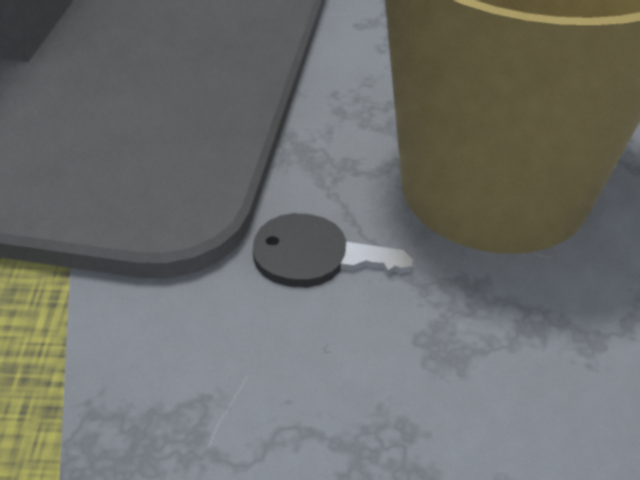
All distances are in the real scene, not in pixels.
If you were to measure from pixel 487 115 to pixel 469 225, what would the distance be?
0.043 m

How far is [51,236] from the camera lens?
0.248m

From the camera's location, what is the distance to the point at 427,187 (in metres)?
0.255

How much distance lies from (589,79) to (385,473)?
10.2 centimetres

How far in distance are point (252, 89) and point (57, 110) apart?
0.207 feet

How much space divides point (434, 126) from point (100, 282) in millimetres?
101

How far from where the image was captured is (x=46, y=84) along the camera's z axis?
0.299 meters

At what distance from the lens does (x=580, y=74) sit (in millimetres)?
206

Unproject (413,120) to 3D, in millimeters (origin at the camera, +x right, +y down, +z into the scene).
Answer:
(25, -32, 242)

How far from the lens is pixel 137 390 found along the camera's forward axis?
0.224m

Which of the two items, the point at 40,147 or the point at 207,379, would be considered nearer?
the point at 207,379

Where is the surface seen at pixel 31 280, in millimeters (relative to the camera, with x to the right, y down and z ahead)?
(-80, 11, 250)

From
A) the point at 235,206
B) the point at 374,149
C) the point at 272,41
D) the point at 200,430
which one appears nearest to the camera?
the point at 200,430

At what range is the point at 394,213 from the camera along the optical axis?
10.72 inches

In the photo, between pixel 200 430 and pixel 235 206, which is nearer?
pixel 200 430

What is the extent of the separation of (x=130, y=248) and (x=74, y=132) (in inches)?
2.23

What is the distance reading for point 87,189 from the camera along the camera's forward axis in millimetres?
262

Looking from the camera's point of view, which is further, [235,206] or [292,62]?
[292,62]

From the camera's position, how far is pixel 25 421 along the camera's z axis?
0.217 metres

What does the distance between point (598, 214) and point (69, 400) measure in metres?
0.162

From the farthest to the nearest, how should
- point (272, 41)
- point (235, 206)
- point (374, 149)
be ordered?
point (272, 41) → point (374, 149) → point (235, 206)

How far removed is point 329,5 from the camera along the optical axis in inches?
14.12

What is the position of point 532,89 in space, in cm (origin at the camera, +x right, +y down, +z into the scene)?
(4.9, -3.5, 21.0)
